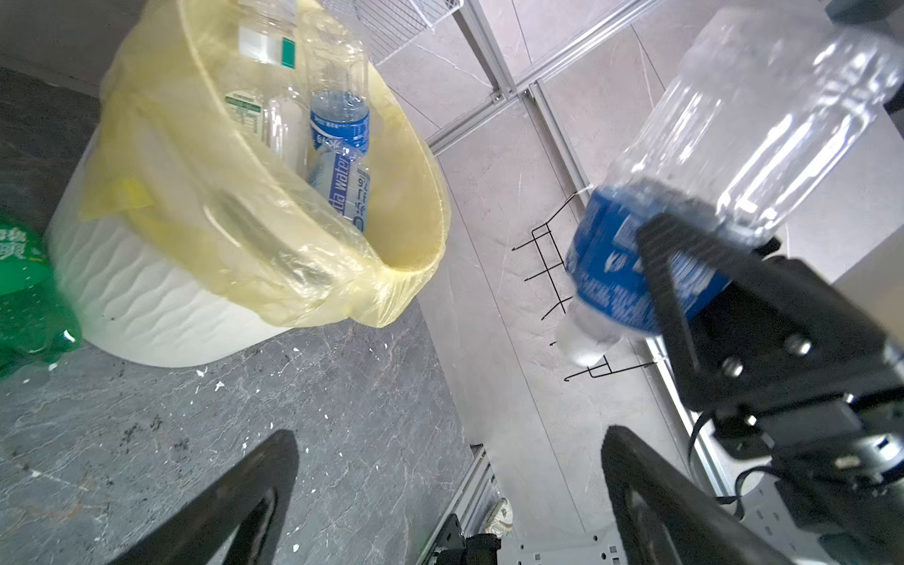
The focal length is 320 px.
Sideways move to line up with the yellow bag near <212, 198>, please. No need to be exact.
13 cm to the left.

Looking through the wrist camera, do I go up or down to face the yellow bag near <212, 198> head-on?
Up.

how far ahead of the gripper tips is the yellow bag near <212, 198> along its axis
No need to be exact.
12 cm.

